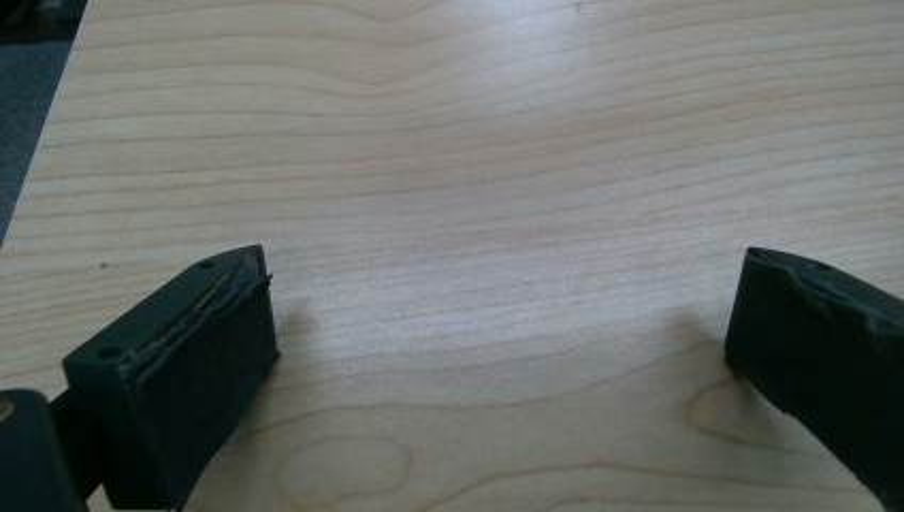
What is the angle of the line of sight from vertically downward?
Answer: 25°
